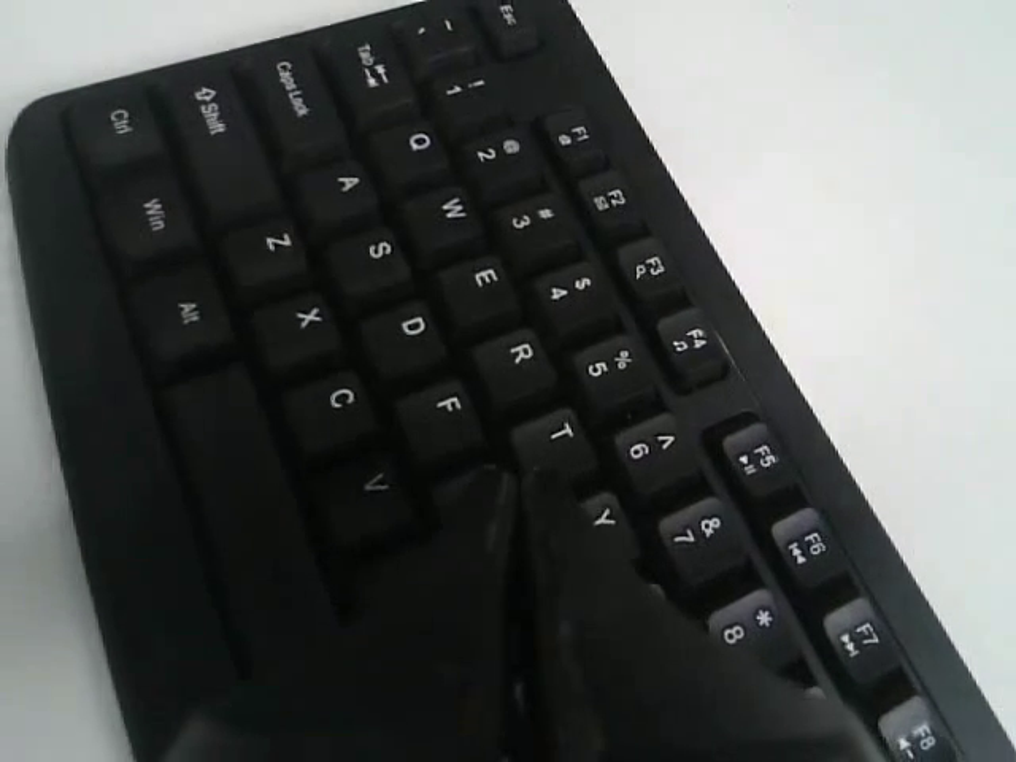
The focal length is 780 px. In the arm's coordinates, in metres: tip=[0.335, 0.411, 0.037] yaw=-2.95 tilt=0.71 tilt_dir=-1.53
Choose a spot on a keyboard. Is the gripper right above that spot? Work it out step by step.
Keyboard: at (354, 262)
Spot straight below the gripper: (492, 579)
Gap right in the image ≈ -0.030 m
Gap up in the image ≈ 0.064 m
Image right, in the arm's axes = (cos(yaw), sin(yaw)) = (cos(-2.95), sin(-2.95)) = (-0.982, -0.190)
Image up, in the arm's axes = (-sin(yaw), cos(yaw)) = (0.190, -0.982)
Move = gap right * image right + gap up * image up = -0.030 * (-0.982, -0.190) + 0.064 * (0.190, -0.982) = (0.042, -0.057) m
Goal = tip + move = (0.335, 0.411) + (0.042, -0.057) = (0.377, 0.354) m
Length of the move = sqrt(0.042^2 + (-0.057)^2) = 0.071 m
Lined up (within 0.02 m)? 0.071 >= 0.02, so no
